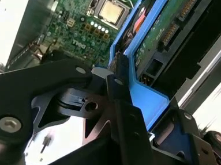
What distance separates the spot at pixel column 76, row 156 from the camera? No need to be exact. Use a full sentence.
The spot at pixel column 76, row 156 has a depth from the camera of 3 inches.
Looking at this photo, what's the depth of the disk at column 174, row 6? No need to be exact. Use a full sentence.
The disk at column 174, row 6 is at a depth of 5 inches.
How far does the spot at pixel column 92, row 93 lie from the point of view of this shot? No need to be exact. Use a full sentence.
The spot at pixel column 92, row 93 is at a depth of 4 inches.
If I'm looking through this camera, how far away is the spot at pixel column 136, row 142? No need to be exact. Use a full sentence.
In camera coordinates, the spot at pixel column 136, row 142 has a depth of 3 inches.
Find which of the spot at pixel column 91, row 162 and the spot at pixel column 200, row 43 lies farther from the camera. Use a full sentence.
For the spot at pixel column 91, row 162 versus the spot at pixel column 200, row 43, the deeper object is the spot at pixel column 200, row 43.
